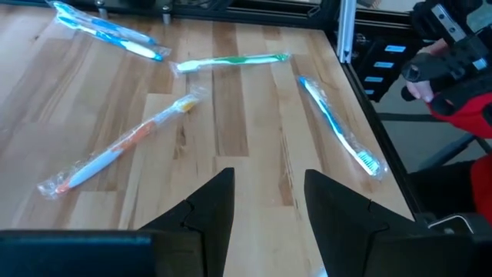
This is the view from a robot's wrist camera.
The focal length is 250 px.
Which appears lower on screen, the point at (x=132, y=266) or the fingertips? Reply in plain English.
In the photo, the point at (x=132, y=266) appears lower than the fingertips.
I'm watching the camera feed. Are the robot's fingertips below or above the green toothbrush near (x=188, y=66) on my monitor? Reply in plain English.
The robot's fingertips appear below the green toothbrush near (x=188, y=66) in the 2D image.
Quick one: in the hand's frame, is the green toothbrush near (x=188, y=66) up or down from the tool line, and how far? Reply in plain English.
The TCP, moving up or down in the gripper frame to center on the green toothbrush near (x=188, y=66), needs to go 33 millimetres up.
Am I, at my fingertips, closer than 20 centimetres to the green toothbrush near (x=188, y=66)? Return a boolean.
False
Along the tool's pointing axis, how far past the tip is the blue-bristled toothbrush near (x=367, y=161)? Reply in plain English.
The axial distance from the jaws to the blue-bristled toothbrush near (x=367, y=161) is 178 millimetres.
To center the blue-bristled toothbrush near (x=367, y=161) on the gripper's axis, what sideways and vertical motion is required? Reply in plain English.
To center the blue-bristled toothbrush near (x=367, y=161) on the tool axis, the gripper moves 135 millimetres to the right and 70 millimetres down.
